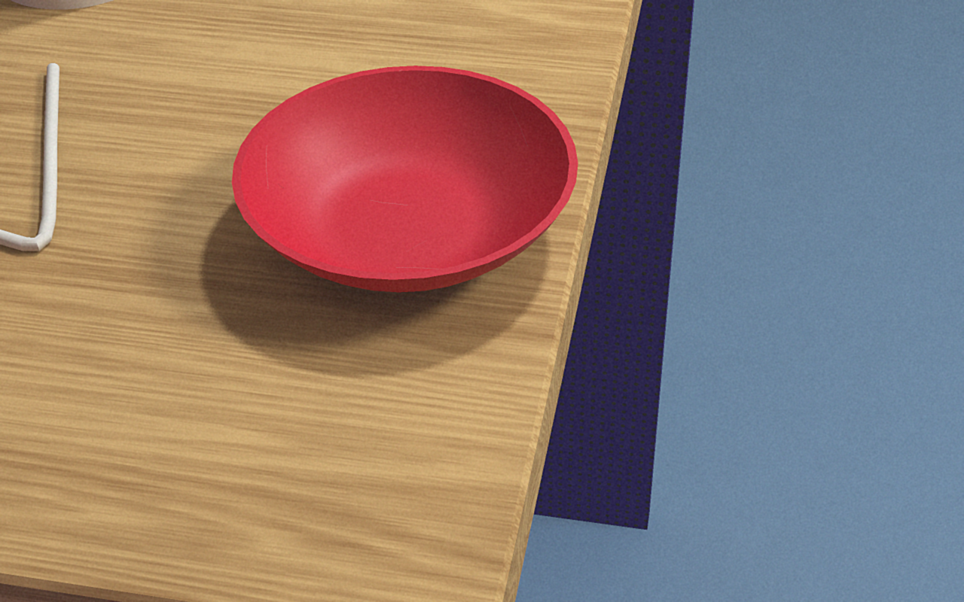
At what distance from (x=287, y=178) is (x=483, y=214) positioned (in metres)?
0.070

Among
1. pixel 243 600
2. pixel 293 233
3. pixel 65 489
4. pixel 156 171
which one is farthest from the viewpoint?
pixel 156 171

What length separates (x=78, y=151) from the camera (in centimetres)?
55.6

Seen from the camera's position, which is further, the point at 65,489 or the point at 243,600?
the point at 65,489

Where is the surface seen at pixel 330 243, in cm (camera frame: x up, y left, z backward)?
(2.0, 5.2, -50.8)

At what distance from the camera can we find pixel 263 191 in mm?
507

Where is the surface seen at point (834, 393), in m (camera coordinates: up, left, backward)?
(-0.099, -0.380, -1.587)

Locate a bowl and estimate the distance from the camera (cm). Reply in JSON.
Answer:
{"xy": [405, 177], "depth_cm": 53.4}

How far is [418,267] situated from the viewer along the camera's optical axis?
0.498 meters

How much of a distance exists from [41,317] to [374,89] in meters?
0.145

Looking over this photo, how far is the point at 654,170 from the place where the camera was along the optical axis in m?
1.154

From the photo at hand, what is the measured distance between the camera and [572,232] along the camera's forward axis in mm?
515

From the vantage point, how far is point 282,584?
40.9cm

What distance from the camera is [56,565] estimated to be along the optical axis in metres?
0.415

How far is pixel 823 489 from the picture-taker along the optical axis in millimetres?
1490

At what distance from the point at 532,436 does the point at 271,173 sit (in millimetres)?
141

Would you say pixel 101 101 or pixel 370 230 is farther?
pixel 101 101

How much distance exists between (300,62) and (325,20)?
0.105 feet
